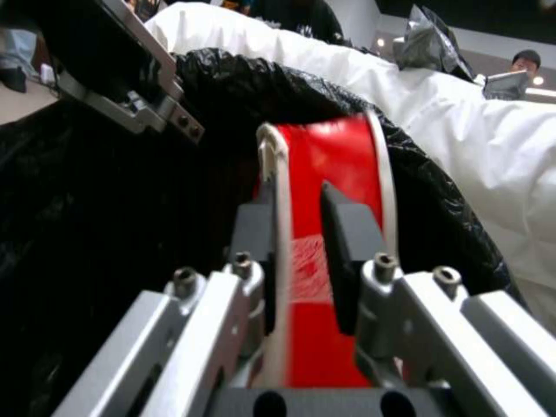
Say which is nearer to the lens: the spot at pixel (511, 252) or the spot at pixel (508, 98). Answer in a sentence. Out of the spot at pixel (511, 252) and the spot at pixel (508, 98), closest to the camera is the spot at pixel (511, 252).
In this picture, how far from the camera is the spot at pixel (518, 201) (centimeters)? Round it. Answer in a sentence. From the lens, the spot at pixel (518, 201) is about 33 centimetres away.
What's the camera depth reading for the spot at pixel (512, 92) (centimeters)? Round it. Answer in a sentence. The camera's distance to the spot at pixel (512, 92) comes out to 41 centimetres.
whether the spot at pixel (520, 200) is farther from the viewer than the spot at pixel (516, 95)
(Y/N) N.
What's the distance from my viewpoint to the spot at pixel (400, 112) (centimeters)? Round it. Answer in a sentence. Looking through the camera, the spot at pixel (400, 112) is about 43 centimetres away.
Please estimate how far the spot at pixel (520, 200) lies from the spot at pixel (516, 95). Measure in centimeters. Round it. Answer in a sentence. distance from the spot at pixel (520, 200) to the spot at pixel (516, 95) is roughly 16 centimetres
